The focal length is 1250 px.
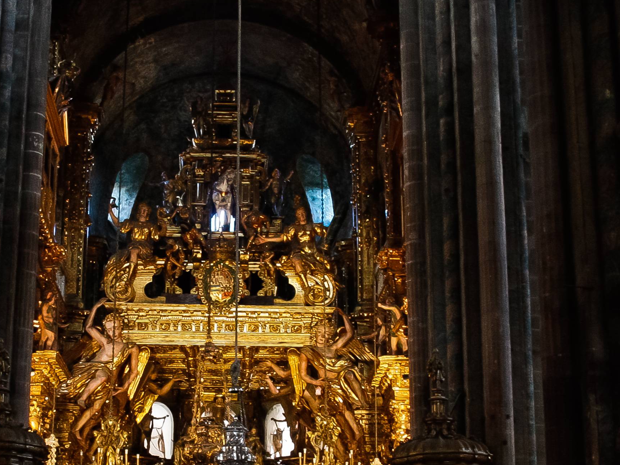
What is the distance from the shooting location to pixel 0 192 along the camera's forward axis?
16.7 m

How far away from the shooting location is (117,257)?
80.1ft

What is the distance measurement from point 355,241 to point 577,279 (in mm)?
16660

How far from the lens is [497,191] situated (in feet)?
52.0

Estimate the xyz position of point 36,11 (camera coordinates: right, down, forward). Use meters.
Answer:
(-3.95, -3.19, 18.10)

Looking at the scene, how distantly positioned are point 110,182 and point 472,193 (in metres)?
16.3

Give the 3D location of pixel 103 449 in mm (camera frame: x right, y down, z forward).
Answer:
(-3986, 4170, 23634)

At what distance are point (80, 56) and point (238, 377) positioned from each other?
428 inches

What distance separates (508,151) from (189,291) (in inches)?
400

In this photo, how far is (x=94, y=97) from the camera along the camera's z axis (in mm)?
28574

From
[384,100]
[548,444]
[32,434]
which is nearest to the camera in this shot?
[548,444]

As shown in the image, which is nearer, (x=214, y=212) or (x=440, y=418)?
(x=440, y=418)

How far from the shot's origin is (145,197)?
31.5m

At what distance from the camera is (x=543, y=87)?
11063 mm

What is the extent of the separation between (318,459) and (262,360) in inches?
88.4

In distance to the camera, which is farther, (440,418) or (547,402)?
(440,418)

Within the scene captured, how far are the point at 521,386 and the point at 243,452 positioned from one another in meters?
6.31

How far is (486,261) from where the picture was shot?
15.7m

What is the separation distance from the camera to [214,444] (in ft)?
73.3

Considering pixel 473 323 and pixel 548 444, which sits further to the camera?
pixel 473 323

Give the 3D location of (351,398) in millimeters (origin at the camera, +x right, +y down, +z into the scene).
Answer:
(774, 3121, 23377)

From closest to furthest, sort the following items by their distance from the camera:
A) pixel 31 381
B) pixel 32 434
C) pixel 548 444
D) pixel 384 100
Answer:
pixel 548 444
pixel 32 434
pixel 31 381
pixel 384 100

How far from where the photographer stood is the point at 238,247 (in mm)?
19985
